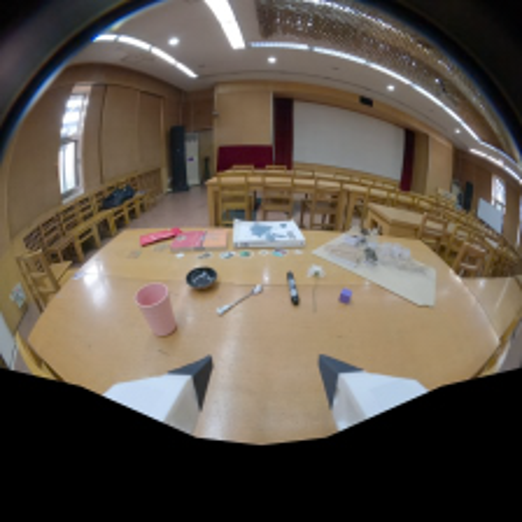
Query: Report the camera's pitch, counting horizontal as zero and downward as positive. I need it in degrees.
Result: 31
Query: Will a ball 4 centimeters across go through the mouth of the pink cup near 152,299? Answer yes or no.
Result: Yes
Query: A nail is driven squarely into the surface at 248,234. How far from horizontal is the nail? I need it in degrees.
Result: 88
